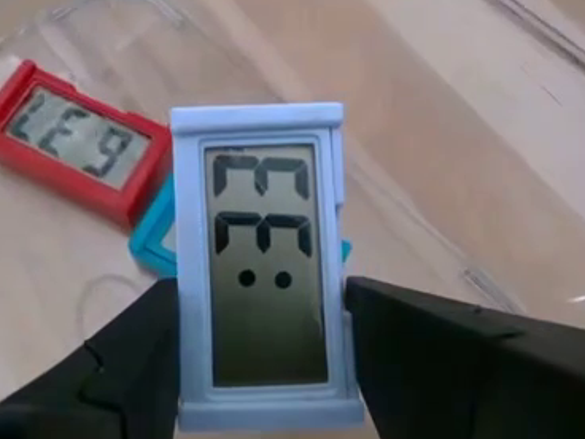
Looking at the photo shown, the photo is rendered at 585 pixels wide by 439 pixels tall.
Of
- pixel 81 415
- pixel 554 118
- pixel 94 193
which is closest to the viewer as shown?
pixel 81 415

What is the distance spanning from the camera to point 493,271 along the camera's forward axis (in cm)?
19.5

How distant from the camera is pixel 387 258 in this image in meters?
0.19

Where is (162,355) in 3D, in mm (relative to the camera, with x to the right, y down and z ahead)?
(-20, 21, 78)

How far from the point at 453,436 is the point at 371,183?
136mm

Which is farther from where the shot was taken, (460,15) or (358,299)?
(460,15)

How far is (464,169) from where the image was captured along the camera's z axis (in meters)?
0.21

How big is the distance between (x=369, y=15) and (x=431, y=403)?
0.19m

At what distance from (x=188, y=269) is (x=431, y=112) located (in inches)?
5.80

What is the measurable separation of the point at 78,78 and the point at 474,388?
0.601 feet

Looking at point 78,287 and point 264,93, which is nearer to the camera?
point 78,287

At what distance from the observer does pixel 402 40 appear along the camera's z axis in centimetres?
22.4

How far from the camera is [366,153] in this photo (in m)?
0.20

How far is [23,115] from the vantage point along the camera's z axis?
0.17 meters

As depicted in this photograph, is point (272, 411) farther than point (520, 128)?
No

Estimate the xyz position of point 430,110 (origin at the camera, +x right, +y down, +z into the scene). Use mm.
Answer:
(54, -43, 214)

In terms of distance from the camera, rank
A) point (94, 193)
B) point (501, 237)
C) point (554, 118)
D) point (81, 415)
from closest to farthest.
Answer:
point (81, 415) < point (94, 193) < point (501, 237) < point (554, 118)

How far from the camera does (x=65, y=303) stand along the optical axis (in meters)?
0.17

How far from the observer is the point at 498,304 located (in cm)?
19.1

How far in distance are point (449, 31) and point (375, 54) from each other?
3.6cm

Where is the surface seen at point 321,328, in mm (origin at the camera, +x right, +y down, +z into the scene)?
(5, 20, 99)

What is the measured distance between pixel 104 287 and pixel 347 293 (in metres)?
0.10

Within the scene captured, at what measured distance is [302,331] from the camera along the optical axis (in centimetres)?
9.9
